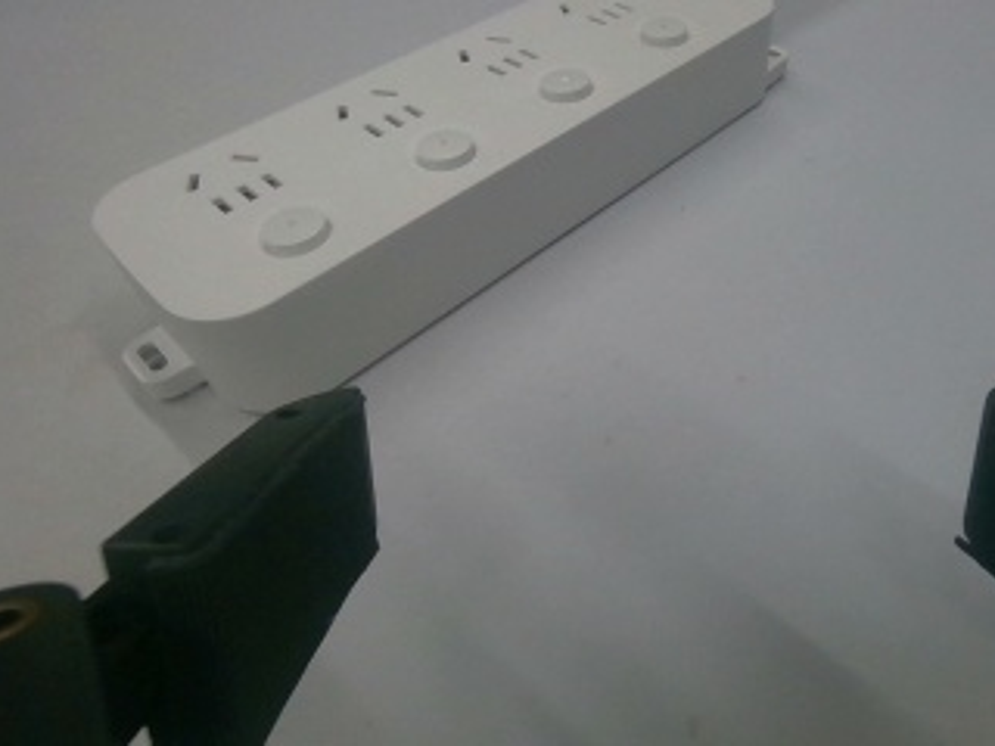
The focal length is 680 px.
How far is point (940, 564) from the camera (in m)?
0.130
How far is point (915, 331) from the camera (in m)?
0.168
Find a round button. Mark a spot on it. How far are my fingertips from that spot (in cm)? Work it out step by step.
Where the fingertips would meet: pixel (646, 412), depth: about 11.2 cm
Round button: pixel (293, 234), depth: about 14.6 cm
Ahead = object depth - fingertip depth = 14.6 - 11.2 = 3.4 cm
Right of the fingertips: about -7.4 cm
Down from the fingertips: about -3.6 cm
Total distance = sqrt(ahead^2 + right^2 + down^2) = sqrt(3.4^2 + (-7.4)^2 + (-3.6)^2) = 8.9 cm
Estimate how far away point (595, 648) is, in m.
0.122
